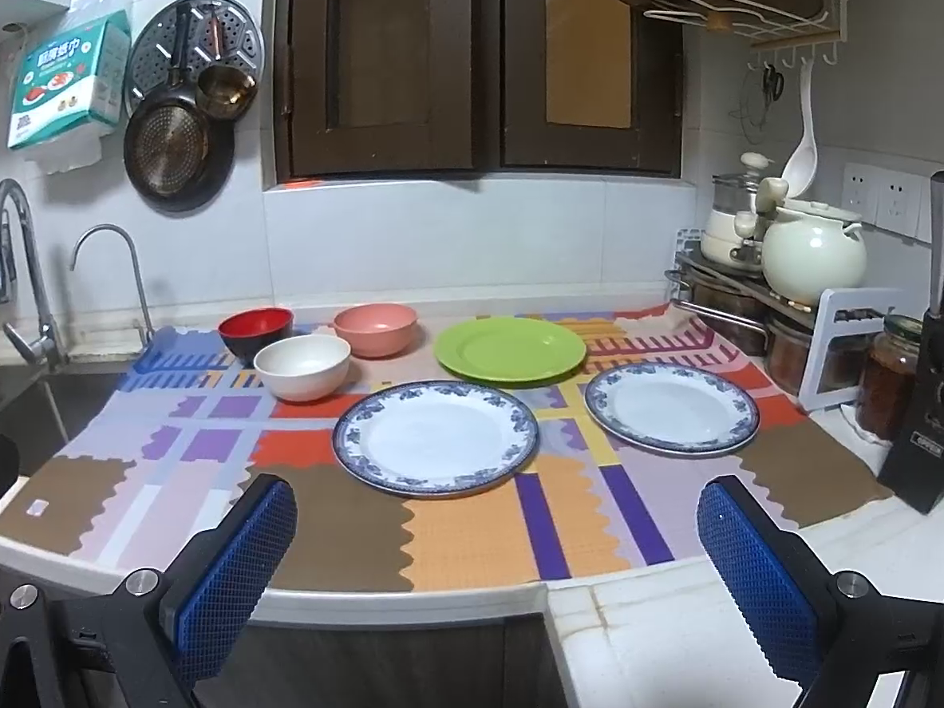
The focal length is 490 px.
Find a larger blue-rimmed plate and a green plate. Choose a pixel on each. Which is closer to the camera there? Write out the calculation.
Larger blue-rimmed plate: pixel (436, 437), depth ≈ 50.3 cm
Green plate: pixel (510, 349), depth ≈ 70.4 cm
Comparison: 50.3 < 70.4
Closer: larger blue-rimmed plate
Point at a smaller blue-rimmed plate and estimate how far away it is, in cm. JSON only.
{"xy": [671, 407], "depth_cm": 55.6}
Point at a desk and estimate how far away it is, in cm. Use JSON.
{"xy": [657, 629], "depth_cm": 27.7}
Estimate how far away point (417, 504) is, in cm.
40.5
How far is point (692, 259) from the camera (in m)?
0.753
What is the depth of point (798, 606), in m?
0.062
